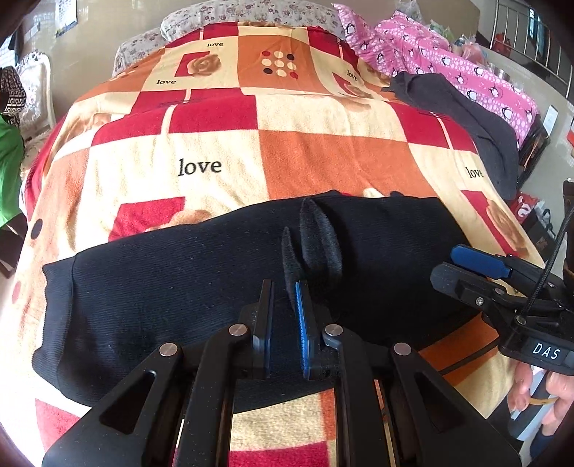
Need the farther of point column 388, row 277 and point column 139, row 96 from the camera. Reply in plain English.

It would be point column 139, row 96.

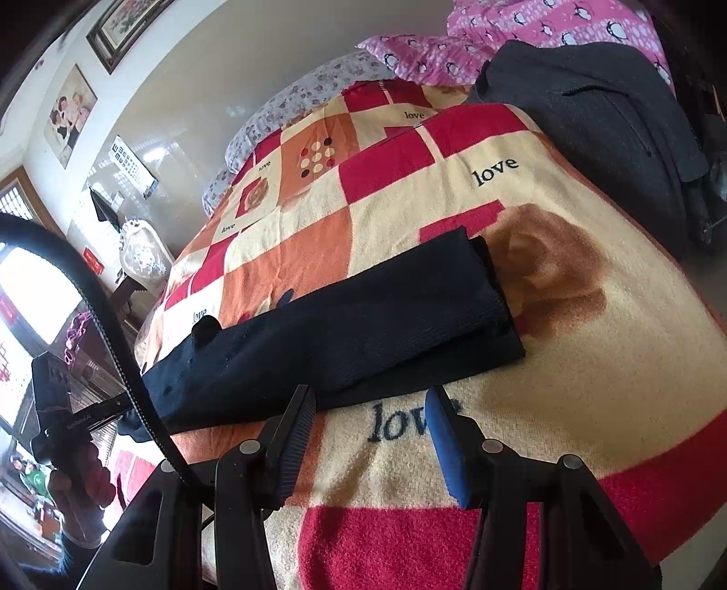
Need the farther of point column 392, row 171 and point column 191, row 202 from the camera. Reply in plain English.

It would be point column 191, row 202.

